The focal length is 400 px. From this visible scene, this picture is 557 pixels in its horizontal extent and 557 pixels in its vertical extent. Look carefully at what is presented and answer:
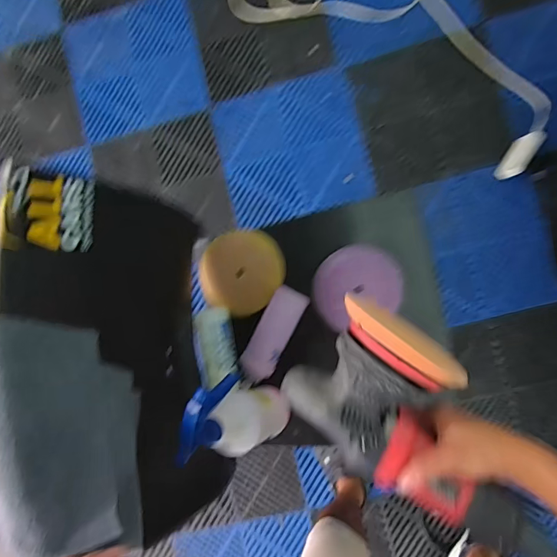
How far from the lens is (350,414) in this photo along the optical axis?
403 mm

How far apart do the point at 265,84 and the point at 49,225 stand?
0.96 m

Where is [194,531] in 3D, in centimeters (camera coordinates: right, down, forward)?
(-23.7, 71.6, 108.0)

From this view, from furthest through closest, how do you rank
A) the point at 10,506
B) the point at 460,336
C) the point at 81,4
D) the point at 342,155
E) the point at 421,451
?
1. the point at 81,4
2. the point at 342,155
3. the point at 460,336
4. the point at 421,451
5. the point at 10,506

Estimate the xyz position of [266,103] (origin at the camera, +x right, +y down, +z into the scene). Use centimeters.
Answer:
(-3.6, -49.6, 119.9)

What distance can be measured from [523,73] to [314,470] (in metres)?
1.25

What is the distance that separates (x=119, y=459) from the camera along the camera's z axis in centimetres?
40.5

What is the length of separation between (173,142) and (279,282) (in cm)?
73.0

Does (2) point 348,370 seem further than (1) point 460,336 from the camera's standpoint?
No

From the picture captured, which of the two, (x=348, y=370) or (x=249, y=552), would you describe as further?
(x=249, y=552)

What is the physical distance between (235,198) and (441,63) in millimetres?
672

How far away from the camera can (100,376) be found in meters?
0.43

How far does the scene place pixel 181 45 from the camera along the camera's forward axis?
3.971 feet

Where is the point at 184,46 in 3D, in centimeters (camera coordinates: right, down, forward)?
(-27.1, -66.2, 120.8)

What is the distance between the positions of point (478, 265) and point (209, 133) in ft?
2.72

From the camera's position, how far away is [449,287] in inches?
41.79

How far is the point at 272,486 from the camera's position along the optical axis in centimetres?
107.6

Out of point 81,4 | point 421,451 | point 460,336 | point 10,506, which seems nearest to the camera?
point 10,506

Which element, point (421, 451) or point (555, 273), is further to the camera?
point (555, 273)

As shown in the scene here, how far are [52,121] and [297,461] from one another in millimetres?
1248

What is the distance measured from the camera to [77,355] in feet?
1.39

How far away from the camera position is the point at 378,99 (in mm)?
1166

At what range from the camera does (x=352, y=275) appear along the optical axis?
666 millimetres
